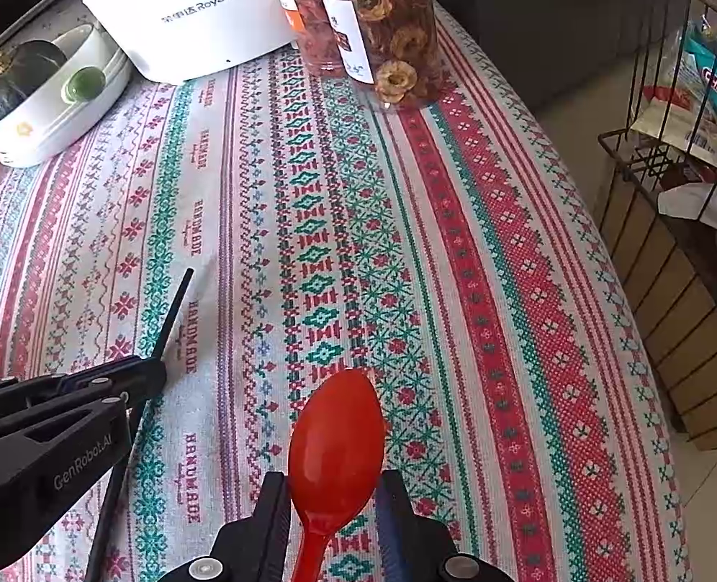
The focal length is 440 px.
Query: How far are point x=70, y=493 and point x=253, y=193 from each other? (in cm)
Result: 19.2
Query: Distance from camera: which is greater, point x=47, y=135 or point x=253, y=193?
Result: point x=47, y=135
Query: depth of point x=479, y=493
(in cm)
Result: 14.5
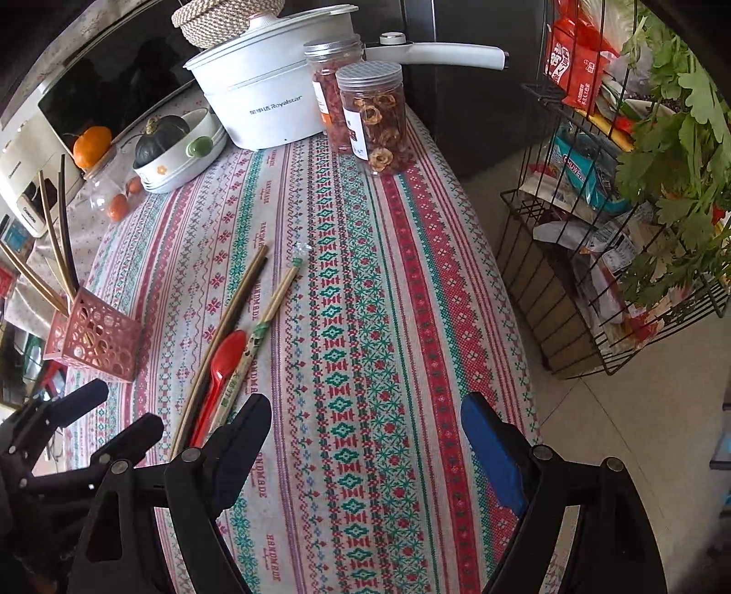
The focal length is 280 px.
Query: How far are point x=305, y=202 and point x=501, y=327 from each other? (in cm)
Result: 22.0
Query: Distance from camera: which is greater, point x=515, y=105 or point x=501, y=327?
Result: point x=515, y=105
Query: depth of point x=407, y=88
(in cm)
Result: 39.2
